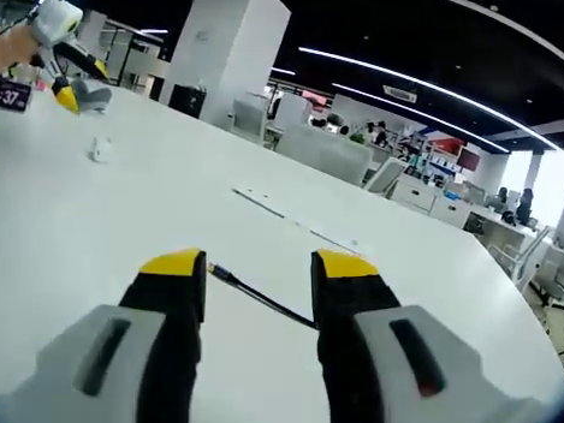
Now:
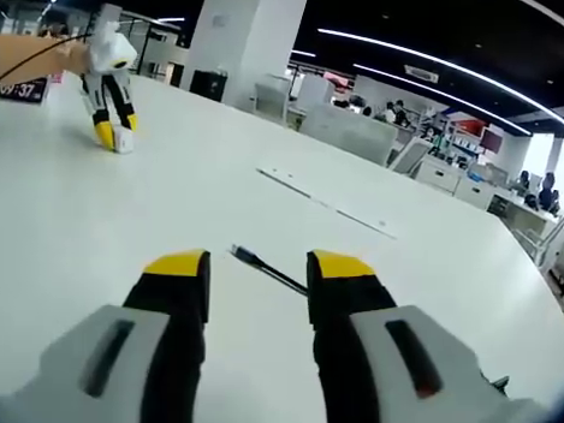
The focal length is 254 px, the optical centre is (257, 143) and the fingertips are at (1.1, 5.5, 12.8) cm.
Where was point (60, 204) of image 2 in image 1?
[42, 212]
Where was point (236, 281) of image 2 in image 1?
[214, 296]
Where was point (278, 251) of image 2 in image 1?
[254, 270]
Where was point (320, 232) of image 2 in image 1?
[294, 251]
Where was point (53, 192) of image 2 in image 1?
[35, 200]
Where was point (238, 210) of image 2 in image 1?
[214, 229]
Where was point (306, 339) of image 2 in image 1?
[282, 353]
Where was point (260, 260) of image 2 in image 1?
[236, 279]
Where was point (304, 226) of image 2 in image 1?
[278, 245]
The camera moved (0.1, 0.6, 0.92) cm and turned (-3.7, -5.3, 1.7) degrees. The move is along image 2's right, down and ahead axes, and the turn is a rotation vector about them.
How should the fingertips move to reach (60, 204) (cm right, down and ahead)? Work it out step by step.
Same point in image 1: (42, 212)
Lens distortion: too large to triangulate
Depth ≈ 21.0 cm
Right of the camera ≈ -21.5 cm
Down from the camera ≈ 6.8 cm
From the fingertips = (right, down, depth) - fingertips = (-21.5, 6.8, 21.0) - (1.1, 5.5, 12.8) = (-22.6, 1.3, 8.2) cm
Between the fingers? no
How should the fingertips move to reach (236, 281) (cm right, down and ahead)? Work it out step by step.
Same point in image 1: (214, 296)
Lens distortion: too large to triangulate
Depth ≈ 20.4 cm
Right of the camera ≈ -1.9 cm
Down from the camera ≈ 12.5 cm
From the fingertips = (right, down, depth) - fingertips = (-1.9, 12.5, 20.4) - (1.1, 5.5, 12.8) = (-3.0, 7.0, 7.6) cm
Between the fingers? no
